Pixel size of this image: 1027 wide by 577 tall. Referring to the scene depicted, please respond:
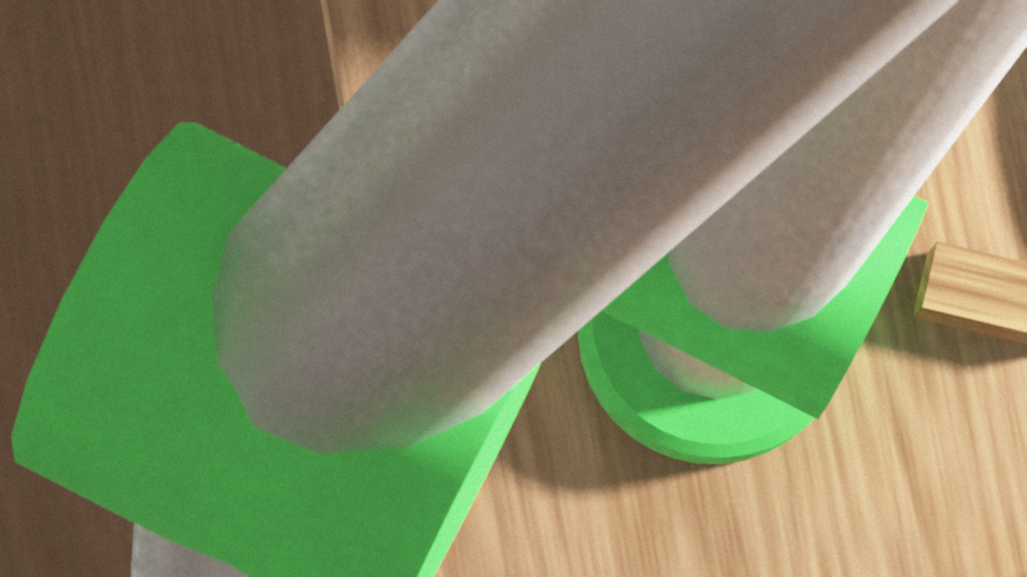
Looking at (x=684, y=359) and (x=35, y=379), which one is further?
(x=684, y=359)

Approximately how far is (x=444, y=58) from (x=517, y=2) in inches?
0.84

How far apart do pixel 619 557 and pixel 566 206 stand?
60.2 centimetres

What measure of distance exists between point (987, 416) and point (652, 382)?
119 millimetres

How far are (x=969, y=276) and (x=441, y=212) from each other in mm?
589

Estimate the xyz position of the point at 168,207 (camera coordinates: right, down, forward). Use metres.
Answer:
(-0.058, -0.014, 0.535)

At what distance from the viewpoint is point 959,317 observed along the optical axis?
1040mm

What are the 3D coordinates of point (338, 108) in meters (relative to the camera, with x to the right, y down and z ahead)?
(-0.098, -0.100, 1.761)

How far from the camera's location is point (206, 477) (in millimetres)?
533

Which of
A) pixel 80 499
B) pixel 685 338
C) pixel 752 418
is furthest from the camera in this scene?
pixel 80 499

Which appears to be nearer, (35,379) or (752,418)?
(35,379)

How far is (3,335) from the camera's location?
1.743 meters

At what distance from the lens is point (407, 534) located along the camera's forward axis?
528mm

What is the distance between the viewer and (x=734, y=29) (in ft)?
1.377

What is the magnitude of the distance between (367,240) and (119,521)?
126.5 cm

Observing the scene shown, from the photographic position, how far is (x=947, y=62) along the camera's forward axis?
1.694ft

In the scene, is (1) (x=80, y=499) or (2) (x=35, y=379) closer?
(2) (x=35, y=379)

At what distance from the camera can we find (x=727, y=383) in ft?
3.203

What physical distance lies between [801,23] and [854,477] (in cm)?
65.2

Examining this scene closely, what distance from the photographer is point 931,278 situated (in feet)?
3.408

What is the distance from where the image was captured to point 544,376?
1.060 meters

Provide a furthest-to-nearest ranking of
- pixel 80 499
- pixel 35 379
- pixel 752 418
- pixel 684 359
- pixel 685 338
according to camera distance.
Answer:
pixel 80 499 > pixel 752 418 > pixel 684 359 > pixel 685 338 > pixel 35 379

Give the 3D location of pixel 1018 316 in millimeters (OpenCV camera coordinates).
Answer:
(166, 9, 1037)
